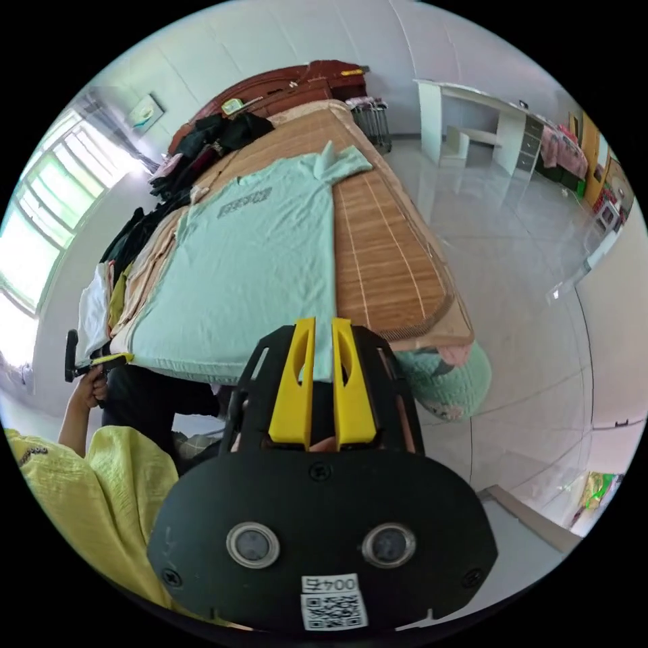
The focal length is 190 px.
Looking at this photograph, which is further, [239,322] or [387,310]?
[239,322]

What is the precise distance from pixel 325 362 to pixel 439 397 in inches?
9.36

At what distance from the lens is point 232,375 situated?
0.27 meters

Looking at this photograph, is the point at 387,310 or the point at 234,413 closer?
the point at 234,413

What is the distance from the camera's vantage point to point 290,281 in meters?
0.27

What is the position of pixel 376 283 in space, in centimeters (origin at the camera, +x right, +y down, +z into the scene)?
(6.4, -5.8, 22.9)

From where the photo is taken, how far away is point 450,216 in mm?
905

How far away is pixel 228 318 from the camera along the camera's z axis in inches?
10.83

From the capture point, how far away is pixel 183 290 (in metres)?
0.39

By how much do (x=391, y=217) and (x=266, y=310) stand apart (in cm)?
26.2

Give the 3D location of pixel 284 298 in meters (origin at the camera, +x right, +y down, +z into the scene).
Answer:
(-0.058, -0.042, 0.257)

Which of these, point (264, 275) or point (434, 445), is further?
point (434, 445)

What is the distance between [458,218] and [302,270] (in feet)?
4.00

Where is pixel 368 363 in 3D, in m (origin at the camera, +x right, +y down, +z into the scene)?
(0.020, 0.016, 0.085)

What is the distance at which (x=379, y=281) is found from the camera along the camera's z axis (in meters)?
0.23

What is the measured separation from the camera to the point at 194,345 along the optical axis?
11.07 inches

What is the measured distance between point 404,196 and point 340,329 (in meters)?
0.39

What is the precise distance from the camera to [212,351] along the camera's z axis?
267mm

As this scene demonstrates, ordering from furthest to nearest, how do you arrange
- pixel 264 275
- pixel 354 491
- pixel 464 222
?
pixel 464 222 > pixel 264 275 > pixel 354 491

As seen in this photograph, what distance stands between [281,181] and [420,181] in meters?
1.25

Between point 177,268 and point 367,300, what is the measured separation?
57.2 centimetres

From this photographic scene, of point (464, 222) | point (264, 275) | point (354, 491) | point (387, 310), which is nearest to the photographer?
point (354, 491)

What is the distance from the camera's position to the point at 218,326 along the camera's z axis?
275mm
